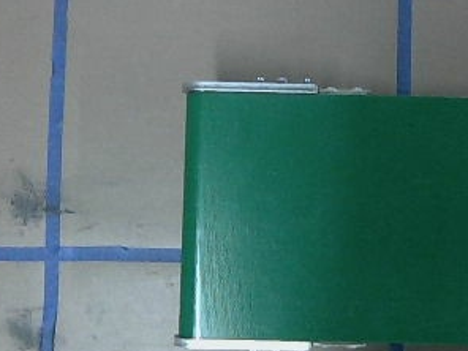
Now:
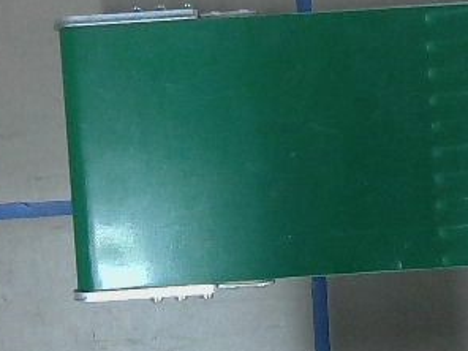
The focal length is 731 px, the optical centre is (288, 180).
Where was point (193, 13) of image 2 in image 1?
[314, 88]
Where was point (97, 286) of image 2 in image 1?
[197, 334]
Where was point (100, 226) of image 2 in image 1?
[204, 277]
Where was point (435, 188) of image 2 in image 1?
out of view
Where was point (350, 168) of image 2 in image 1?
[445, 243]
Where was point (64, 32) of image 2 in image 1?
[191, 95]
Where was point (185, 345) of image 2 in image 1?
out of view
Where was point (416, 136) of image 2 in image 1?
out of view
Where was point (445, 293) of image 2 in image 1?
out of view
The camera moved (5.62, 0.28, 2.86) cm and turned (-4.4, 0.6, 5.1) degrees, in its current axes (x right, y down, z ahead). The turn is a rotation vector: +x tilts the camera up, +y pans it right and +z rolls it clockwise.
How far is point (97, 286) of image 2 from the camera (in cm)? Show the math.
Same point in image 1: (197, 334)
Lens distortion: small
Corrected for the turn = (197, 334) rotated by (4.4, -0.6, -5.1) degrees = (202, 284)
Shift in x = 202 − 97 = 105 px
Pixels from centre = 202 − 288 = -86 px
Depth = (focal length × move right − pixels from centre × move ahead) ÷ shift = (731 × 5.62 − (-86) × 2.86) ÷ 105 = (4108.22 − (-245.96)) ÷ 105 = 4354.18 ÷ 105 = 41.5 cm
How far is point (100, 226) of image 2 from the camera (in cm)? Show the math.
Same point in image 1: (204, 277)
Lens distortion: small
Corrected for the turn = (204, 277) rotated by (4.4, -0.6, -5.1) degrees = (203, 228)
Shift in x = 203 − 100 = 103 px
Pixels from centre = 203 − 288 = -85 px
Depth = (focal length × move right − pixels from centre × move ahead) ÷ shift = (731 × 5.62 − (-85) × 2.86) ÷ 103 = (4108.22 − (-243.1)) ÷ 103 = 4351.32 ÷ 103 = 42.2 cm
